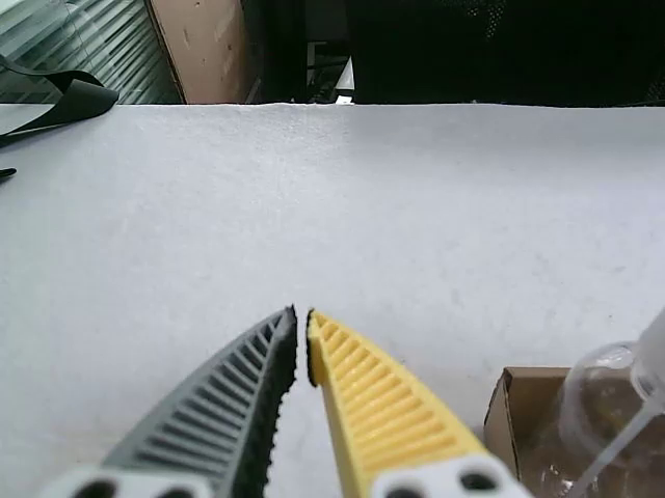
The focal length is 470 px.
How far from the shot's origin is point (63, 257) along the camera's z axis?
0.337m

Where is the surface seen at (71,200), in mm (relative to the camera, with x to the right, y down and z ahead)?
(-211, -42, 384)

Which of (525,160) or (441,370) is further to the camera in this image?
(525,160)

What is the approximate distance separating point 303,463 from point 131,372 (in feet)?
0.370

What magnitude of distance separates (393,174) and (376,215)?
4.7 centimetres

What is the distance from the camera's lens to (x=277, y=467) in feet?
0.713

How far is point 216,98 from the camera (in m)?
1.223

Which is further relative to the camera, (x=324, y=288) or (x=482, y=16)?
(x=482, y=16)

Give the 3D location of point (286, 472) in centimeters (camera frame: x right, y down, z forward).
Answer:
(-2.0, 10.1, 21.5)

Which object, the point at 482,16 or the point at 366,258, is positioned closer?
the point at 366,258

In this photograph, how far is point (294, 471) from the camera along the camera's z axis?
215 mm

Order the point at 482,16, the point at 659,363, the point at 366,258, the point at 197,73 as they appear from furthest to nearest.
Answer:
the point at 197,73, the point at 482,16, the point at 366,258, the point at 659,363

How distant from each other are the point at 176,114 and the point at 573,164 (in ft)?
1.172

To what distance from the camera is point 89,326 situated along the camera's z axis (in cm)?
29.0

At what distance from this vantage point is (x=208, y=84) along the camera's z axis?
1.174 meters

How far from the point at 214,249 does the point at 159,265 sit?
0.124ft

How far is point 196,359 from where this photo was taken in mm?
263

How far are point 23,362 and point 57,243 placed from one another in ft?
0.341

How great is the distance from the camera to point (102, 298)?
1.001ft

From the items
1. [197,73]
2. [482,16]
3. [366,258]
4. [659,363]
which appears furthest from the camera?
[197,73]

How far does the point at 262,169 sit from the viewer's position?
384 millimetres

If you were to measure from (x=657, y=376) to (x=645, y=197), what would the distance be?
0.731 ft

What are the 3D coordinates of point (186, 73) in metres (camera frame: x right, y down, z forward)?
(-0.326, -0.407, 1.071)
